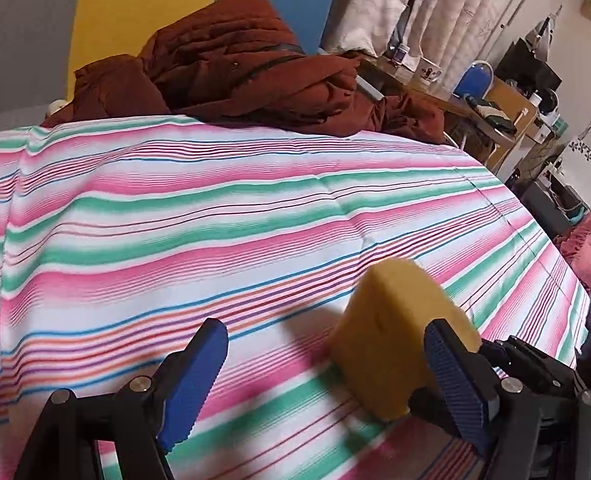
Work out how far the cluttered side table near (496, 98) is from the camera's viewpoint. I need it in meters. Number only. 1.650
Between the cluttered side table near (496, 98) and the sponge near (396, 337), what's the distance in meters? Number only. 2.278
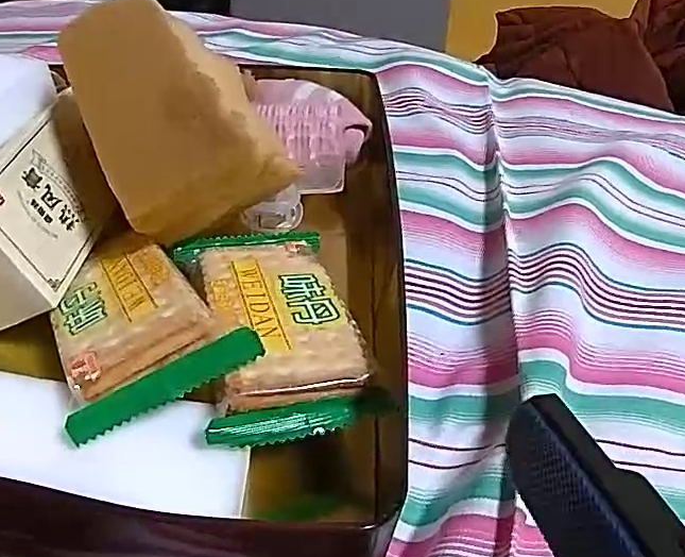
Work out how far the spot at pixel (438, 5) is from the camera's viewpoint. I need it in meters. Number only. 0.961
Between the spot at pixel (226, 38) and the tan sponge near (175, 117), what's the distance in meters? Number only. 0.336
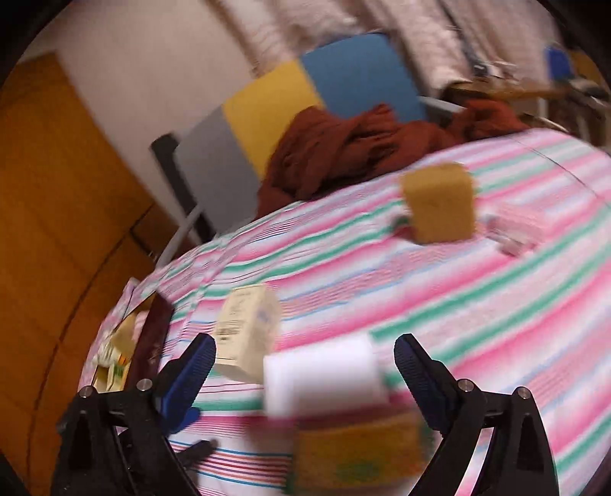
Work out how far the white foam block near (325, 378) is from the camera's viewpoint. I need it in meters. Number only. 0.169
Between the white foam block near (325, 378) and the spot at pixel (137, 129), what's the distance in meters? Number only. 1.675
